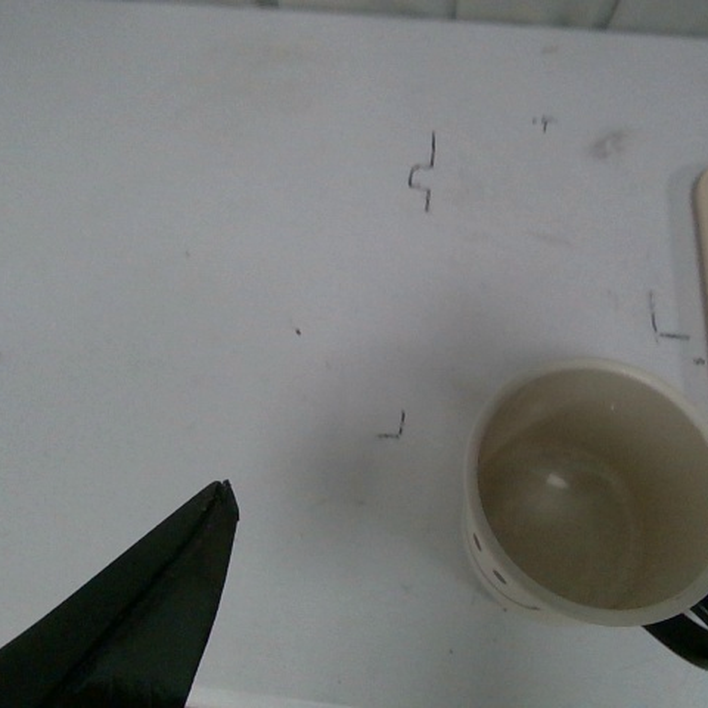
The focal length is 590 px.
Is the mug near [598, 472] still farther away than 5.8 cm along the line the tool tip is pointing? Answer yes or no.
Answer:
Yes.
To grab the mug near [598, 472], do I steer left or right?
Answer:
Hmm, right.
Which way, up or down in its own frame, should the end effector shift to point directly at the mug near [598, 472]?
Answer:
Move down.
